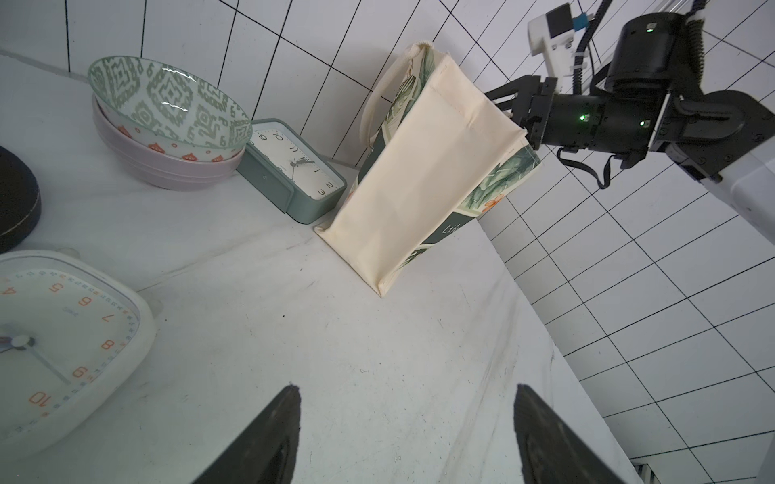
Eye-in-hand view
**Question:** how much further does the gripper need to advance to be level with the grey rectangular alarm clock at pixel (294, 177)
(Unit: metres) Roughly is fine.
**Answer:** About 0.29 metres, forward only.

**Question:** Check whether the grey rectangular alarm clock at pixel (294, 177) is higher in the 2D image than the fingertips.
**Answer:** Yes.

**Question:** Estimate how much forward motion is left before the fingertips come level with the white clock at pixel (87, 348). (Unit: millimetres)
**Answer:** Close to 54 millimetres.

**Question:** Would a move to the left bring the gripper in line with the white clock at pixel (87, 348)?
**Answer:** yes

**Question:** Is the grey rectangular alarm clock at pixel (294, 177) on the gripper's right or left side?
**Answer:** Left, as far as I can tell.

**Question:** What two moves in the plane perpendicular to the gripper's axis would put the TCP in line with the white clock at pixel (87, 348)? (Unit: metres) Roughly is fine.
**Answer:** It's 0.18 metres to the left and 0.04 metres down in the gripper's frame.

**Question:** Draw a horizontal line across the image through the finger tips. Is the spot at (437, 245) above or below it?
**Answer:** The spot at (437, 245) appears above the finger tips in the image.

